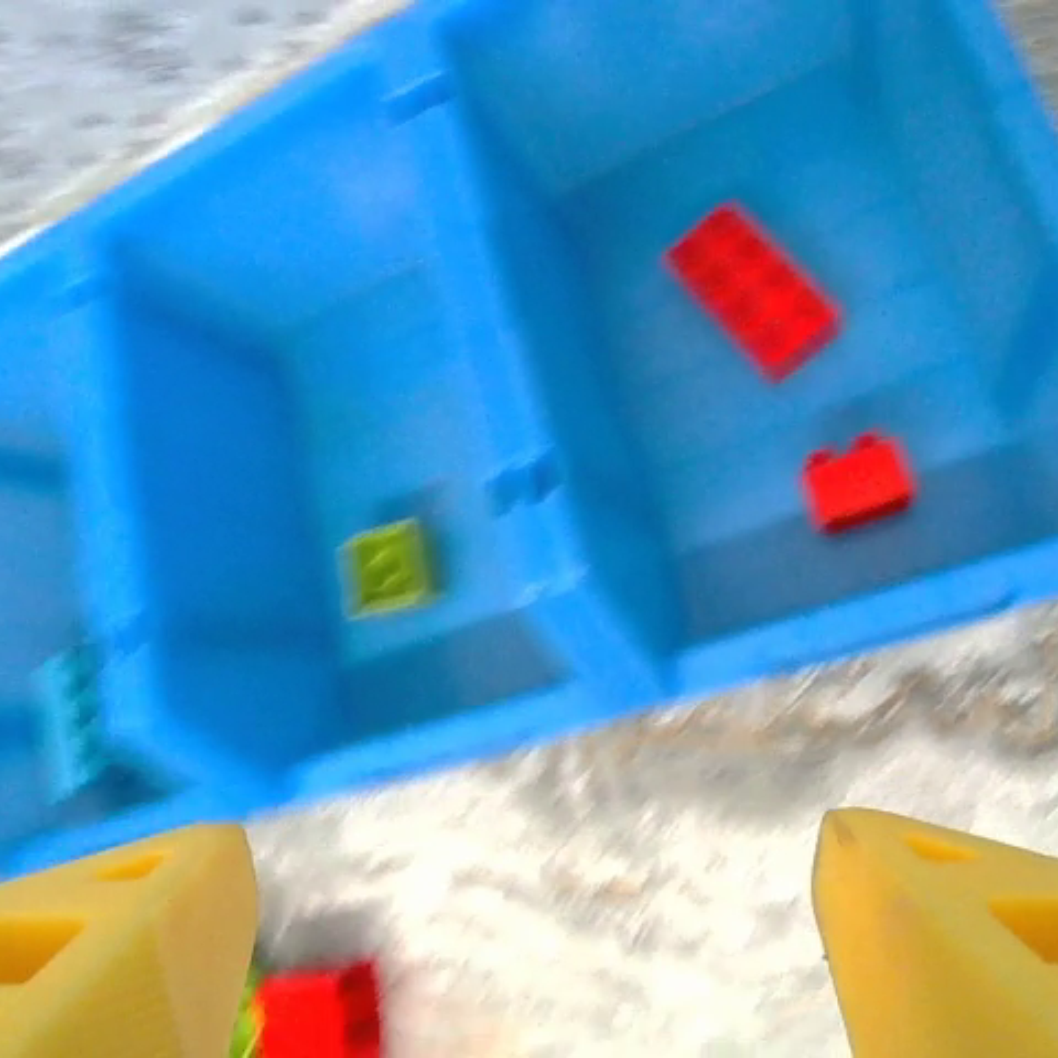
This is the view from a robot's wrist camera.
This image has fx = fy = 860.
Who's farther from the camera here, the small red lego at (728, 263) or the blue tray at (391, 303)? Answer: The more distant is the blue tray.
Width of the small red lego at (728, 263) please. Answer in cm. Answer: 3.3cm, roughly.
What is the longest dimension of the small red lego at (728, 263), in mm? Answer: 66mm, roughly.
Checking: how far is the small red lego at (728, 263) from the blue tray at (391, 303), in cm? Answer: Best guess: 15.8cm.
